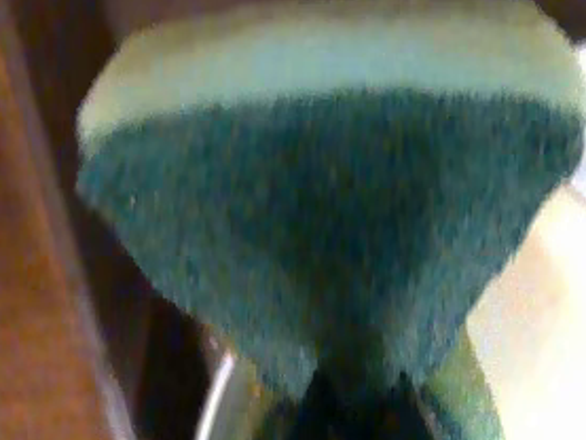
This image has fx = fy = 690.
The point at (x=96, y=37) — depth in cm?
13.1
Please report the distance between the lens and the point at (x=500, y=345). Use cm.
12.1
Of the two, the point at (x=474, y=153) and the point at (x=477, y=335), which is closest to the camera?
point at (x=474, y=153)
the camera and the point at (x=22, y=26) less than 30cm apart?
Yep.
